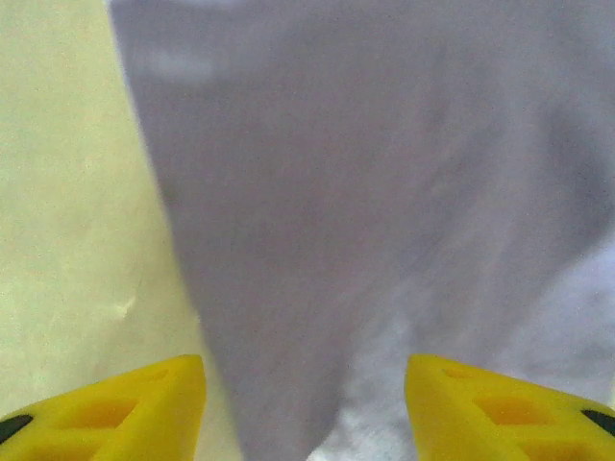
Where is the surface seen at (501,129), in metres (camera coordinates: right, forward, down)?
(0.070, 0.132, -0.036)

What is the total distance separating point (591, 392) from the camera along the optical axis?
165 millimetres

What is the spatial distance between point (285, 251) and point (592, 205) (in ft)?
0.391

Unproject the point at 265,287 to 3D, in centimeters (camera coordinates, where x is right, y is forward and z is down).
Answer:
(-1.3, 13.4, 2.0)

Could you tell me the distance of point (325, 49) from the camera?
0.119m

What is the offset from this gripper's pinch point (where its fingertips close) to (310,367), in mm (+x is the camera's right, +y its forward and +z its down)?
(3, 51, 17)

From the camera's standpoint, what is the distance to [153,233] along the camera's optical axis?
12.5 centimetres

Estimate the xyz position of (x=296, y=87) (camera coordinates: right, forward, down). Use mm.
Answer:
(-2, 120, -46)

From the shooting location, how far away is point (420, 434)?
3.35 inches

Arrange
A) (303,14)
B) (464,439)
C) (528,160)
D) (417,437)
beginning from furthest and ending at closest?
1. (528,160)
2. (303,14)
3. (417,437)
4. (464,439)

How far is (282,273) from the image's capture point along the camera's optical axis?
0.134 m

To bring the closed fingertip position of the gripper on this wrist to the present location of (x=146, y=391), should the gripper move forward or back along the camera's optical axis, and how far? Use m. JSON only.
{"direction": "back", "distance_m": 0.021}

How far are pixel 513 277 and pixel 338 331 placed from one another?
72 millimetres

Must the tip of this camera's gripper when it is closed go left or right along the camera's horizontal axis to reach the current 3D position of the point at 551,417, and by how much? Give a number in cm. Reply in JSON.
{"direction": "right", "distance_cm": 4.1}

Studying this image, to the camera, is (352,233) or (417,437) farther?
(352,233)

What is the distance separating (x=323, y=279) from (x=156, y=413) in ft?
0.261

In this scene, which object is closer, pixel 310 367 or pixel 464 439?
pixel 464 439

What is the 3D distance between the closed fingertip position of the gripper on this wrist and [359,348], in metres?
0.057

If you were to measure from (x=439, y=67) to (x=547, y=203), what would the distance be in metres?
0.066

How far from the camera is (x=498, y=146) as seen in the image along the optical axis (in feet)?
0.437

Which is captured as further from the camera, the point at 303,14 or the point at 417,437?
the point at 303,14

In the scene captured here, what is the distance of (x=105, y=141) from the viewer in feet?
0.383

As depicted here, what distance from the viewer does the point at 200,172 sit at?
0.122m

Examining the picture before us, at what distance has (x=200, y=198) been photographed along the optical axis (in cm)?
12.4

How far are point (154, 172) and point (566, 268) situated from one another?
159 mm

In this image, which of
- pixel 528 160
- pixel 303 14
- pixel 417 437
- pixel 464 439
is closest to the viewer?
pixel 464 439

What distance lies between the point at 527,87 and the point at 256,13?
0.095 m
